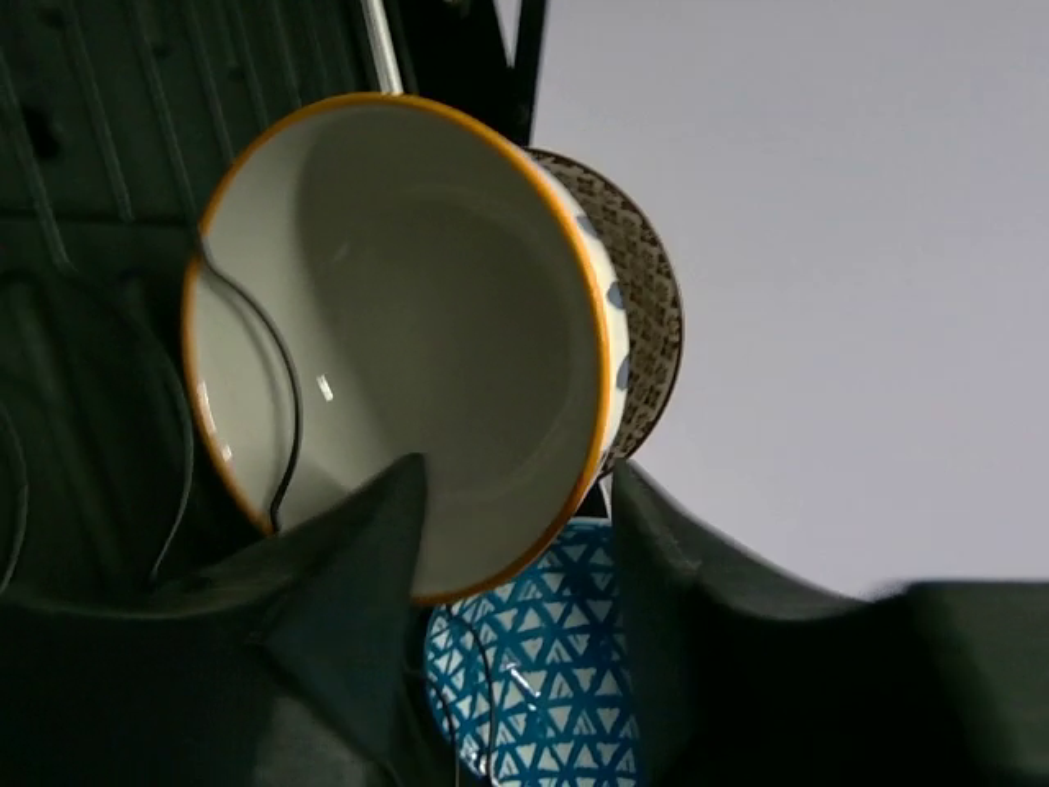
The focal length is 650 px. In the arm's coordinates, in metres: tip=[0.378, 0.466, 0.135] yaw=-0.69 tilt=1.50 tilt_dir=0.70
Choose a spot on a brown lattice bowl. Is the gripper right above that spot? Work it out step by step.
Brown lattice bowl: at (658, 336)
Where the gripper would land: (514, 470)
Gap right in the picture ~ 0.045 m
Gap up in the picture ~ 0.058 m
Picture right, in the arm's axes = (cos(yaw), sin(yaw)) = (cos(-0.69), sin(-0.69)) = (0.771, -0.637)
Picture up, in the arm's axes = (-sin(yaw), cos(yaw)) = (0.637, 0.771)
Move = gap right * picture right + gap up * picture up = 0.045 * (0.771, -0.637) + 0.058 * (0.637, 0.771) = (0.072, 0.016) m
Target = tip + move = (0.378, 0.466) + (0.072, 0.016) = (0.450, 0.482) m
Distance to move = sqrt(0.072**2 + 0.016**2) = 0.074 m
Lined up (within 0.02 m)? 0.074 >= 0.02, so no
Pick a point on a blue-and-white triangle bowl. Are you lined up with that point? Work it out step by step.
Blue-and-white triangle bowl: at (541, 691)
Where the gripper would land: (514, 470)
Gap right in the picture ~ 0.149 m
Gap up in the picture ~ -0.036 m
Picture right, in the arm's axes = (cos(yaw), sin(yaw)) = (cos(-0.69), sin(-0.69)) = (0.771, -0.637)
Picture up, in the arm's axes = (-sin(yaw), cos(yaw)) = (0.637, 0.771)
Move = gap right * picture right + gap up * picture up = 0.149 * (0.771, -0.637) + (-0.036) * (0.637, 0.771) = (0.092, -0.123) m
Target = tip + move = (0.378, 0.466) + (0.092, -0.123) = (0.470, 0.343) m
Distance to move = sqrt(0.092**2 + (-0.123)**2) = 0.154 m
Lined up (within 0.02 m)? 0.154 >= 0.02, so no
